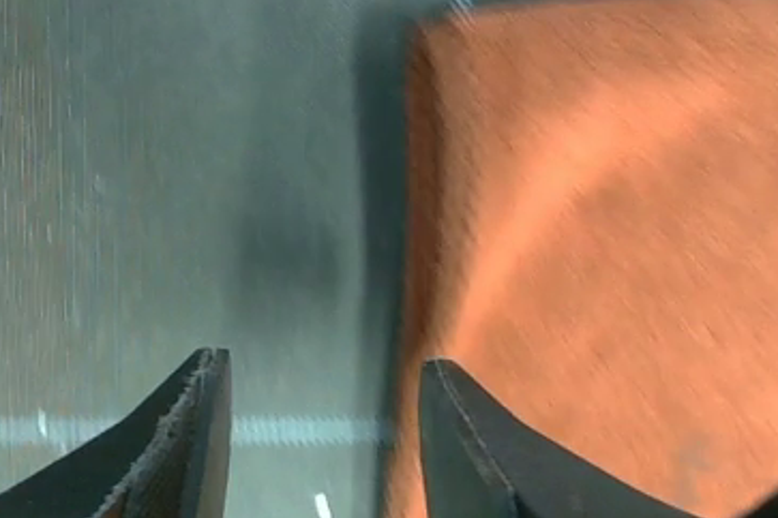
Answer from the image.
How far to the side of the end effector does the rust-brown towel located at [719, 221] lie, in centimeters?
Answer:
Roughly 8.7 centimeters right for the rust-brown towel located at [719, 221].
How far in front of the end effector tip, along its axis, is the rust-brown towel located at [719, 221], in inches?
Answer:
Around 1.8 inches to go.
